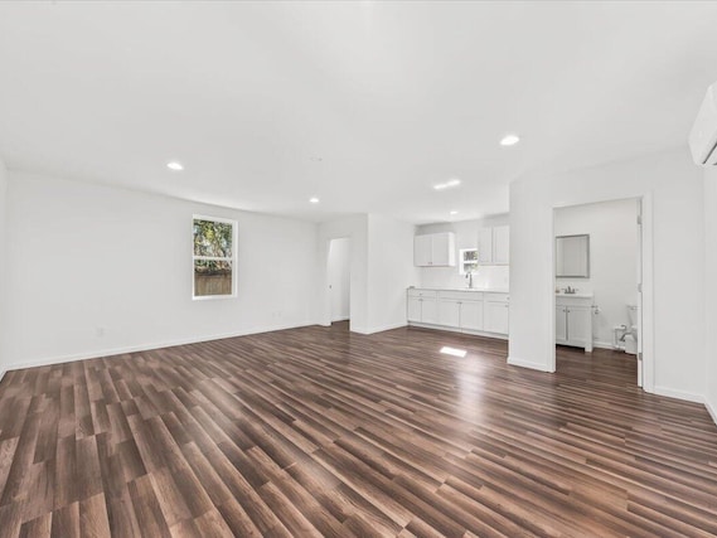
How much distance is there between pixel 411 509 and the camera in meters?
1.54

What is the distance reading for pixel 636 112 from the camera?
2.38 meters

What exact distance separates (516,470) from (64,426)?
11.0 ft

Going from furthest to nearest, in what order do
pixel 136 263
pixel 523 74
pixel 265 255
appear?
pixel 265 255 → pixel 136 263 → pixel 523 74

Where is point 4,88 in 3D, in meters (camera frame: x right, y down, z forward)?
(-2.50, -1.27, 2.05)

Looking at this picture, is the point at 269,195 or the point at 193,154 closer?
the point at 193,154

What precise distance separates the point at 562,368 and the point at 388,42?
4.22 metres

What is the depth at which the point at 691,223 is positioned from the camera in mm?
2987

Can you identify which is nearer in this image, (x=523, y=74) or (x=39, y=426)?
(x=523, y=74)

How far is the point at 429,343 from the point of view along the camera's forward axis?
212 inches

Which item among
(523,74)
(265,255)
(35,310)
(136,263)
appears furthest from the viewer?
(265,255)

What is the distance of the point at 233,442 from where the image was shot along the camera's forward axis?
2148 mm

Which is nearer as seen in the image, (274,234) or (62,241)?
(62,241)

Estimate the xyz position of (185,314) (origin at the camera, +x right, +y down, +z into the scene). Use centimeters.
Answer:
(-304, 80, 519)

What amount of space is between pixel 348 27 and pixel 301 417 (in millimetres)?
2742

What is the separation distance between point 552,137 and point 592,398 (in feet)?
8.33

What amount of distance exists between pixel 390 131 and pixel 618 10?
1.56 m

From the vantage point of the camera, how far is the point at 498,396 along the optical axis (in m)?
3.03

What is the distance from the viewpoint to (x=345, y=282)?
28.5 feet

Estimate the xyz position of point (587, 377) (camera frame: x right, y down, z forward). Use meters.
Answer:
(2.71, 1.28, 3.60)

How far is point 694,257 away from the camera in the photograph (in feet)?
9.73

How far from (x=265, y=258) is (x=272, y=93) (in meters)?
4.59

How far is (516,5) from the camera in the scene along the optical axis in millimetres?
1425
